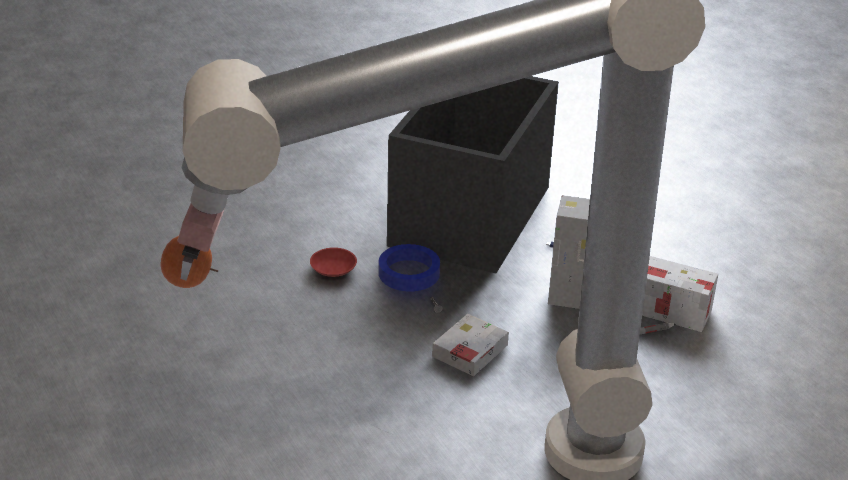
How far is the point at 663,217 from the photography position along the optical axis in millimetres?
2414

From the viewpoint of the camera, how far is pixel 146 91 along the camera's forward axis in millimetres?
2754

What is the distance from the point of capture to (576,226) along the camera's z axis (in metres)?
2.094

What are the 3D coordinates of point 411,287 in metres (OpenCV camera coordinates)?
(-0.021, 0.078, 2.202)

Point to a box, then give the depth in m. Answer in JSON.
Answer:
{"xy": [470, 344], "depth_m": 2.051}

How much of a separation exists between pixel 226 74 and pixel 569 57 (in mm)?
383

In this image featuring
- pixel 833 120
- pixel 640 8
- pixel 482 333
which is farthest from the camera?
pixel 833 120

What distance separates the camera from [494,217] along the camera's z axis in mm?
2196

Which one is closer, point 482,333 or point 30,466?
point 30,466

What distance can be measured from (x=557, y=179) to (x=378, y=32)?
70.9 centimetres

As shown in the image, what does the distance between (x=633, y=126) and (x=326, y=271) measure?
81.6cm

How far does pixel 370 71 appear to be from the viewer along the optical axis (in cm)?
147.4

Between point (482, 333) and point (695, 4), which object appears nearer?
point (695, 4)

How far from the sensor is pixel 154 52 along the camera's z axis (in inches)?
114.23

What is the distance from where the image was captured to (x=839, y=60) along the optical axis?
2.964 m

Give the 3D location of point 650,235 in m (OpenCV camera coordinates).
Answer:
(0.282, -0.006, 1.669)

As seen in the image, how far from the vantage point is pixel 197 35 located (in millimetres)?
2977

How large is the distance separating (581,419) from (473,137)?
82.5 cm
